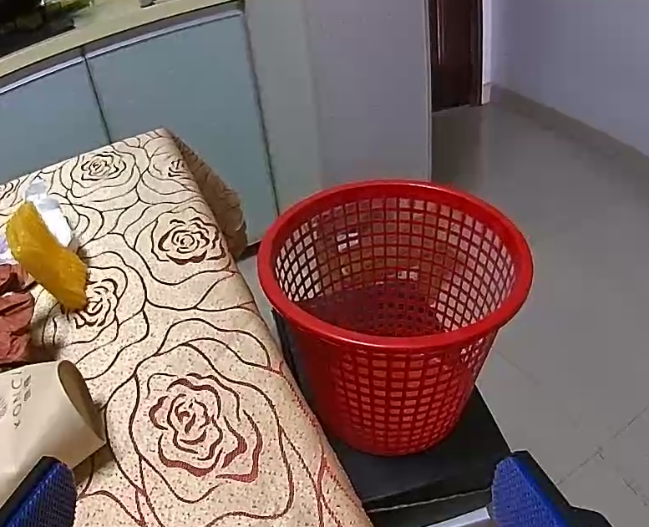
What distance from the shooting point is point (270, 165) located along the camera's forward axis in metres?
1.374

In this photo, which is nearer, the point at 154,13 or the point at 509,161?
the point at 154,13

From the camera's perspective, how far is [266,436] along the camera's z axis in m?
0.255

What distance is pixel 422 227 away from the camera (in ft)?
1.554

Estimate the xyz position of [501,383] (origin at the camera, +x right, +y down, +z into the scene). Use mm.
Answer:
(406, 264, 1099)

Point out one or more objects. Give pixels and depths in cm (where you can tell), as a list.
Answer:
- tan paper bag (21,431): 21.8 cm
- red mesh basket (392,314)

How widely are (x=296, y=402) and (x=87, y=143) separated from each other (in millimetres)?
1036

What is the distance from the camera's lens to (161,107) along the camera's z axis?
3.737ft

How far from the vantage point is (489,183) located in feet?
5.844

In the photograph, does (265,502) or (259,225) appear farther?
(259,225)

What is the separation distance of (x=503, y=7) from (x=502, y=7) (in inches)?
0.41

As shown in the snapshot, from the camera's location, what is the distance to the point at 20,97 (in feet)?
3.112

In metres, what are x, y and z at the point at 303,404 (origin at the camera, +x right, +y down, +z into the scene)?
(-0.011, 0.077, 0.273)

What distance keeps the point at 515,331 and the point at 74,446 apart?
116.8cm

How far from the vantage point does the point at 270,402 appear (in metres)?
0.273

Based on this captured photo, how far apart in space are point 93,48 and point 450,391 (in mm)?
1035

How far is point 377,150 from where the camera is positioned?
3.903 ft

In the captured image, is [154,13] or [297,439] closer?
[297,439]
